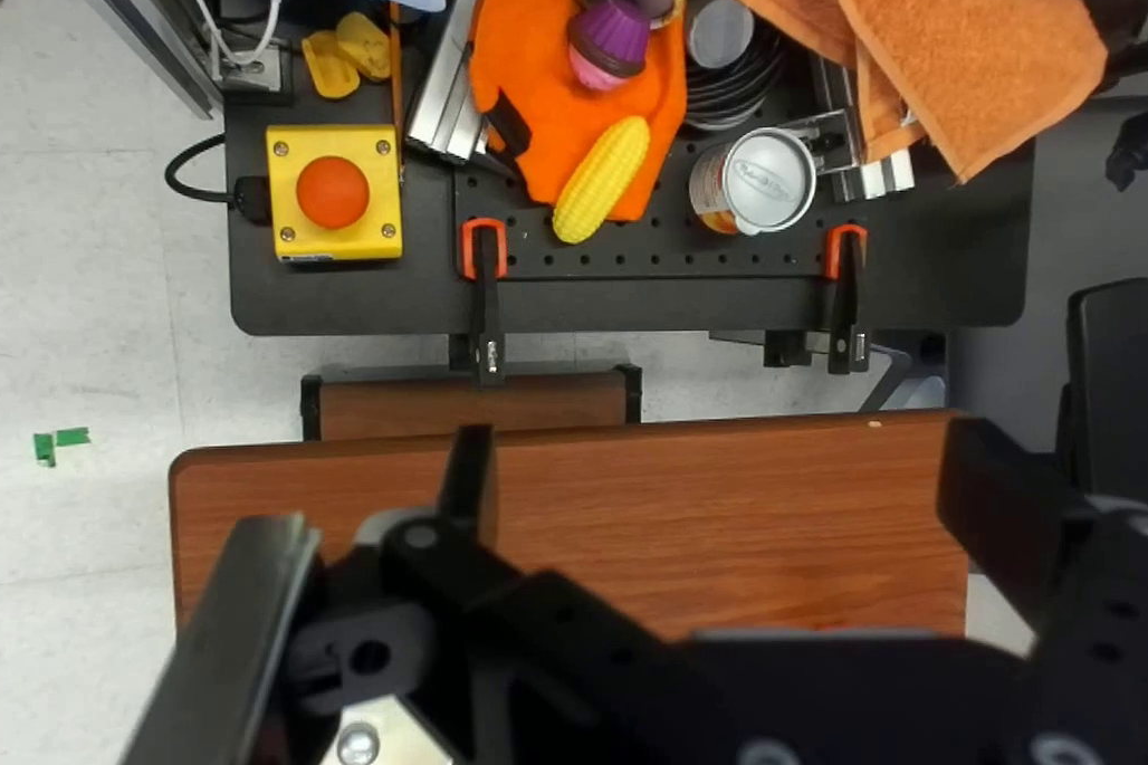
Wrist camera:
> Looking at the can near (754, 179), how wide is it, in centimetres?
It's about 8.5 cm across.
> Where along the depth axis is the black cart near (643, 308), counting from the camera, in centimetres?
I'd estimate 58.9 cm.
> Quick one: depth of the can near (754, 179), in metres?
Roughly 0.529 m from the viewpoint.
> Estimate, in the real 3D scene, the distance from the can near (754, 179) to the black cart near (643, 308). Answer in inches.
About 4.7 in.
